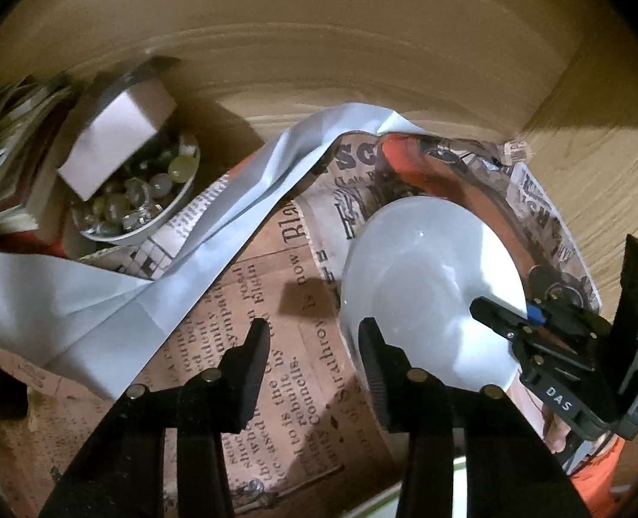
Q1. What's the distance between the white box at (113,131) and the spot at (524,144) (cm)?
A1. Approximately 45 cm

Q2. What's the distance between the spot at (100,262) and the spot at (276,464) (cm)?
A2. Approximately 18 cm

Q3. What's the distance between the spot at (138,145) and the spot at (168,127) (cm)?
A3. Approximately 4 cm

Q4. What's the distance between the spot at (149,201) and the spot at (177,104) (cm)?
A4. Approximately 9 cm

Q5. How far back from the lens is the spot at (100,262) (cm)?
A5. Approximately 14 cm

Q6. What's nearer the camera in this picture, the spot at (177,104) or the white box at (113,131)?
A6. The white box at (113,131)

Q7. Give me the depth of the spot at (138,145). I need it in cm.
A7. Approximately 11 cm

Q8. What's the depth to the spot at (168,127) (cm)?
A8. Approximately 14 cm

